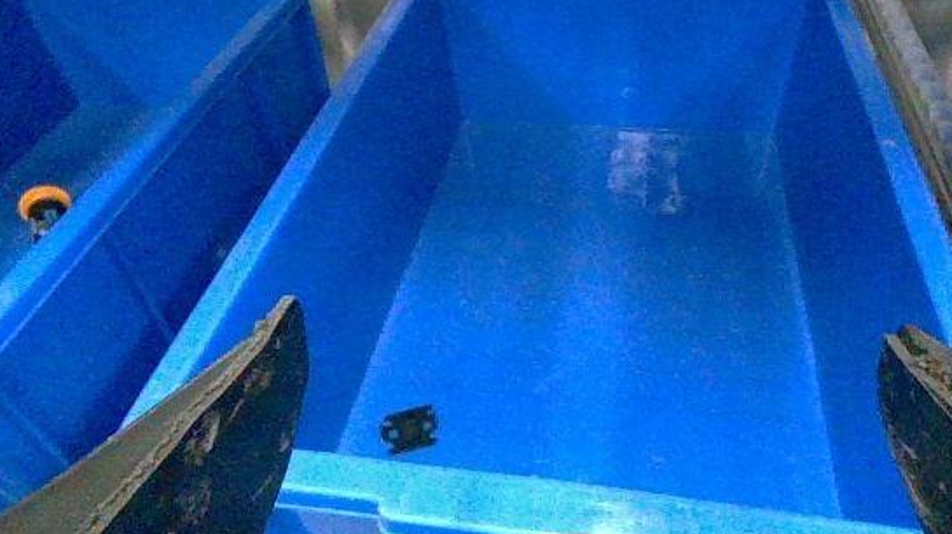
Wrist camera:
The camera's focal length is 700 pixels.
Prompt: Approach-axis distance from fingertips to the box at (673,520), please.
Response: 7.2 cm

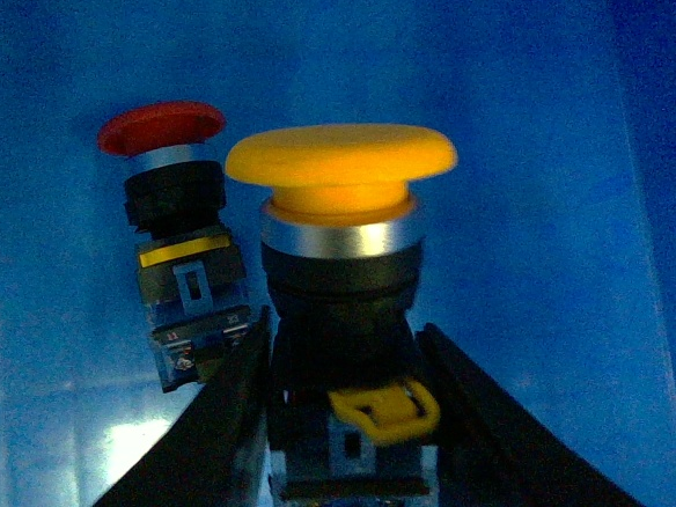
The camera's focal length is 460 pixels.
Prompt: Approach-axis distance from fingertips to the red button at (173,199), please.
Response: 4.9 cm

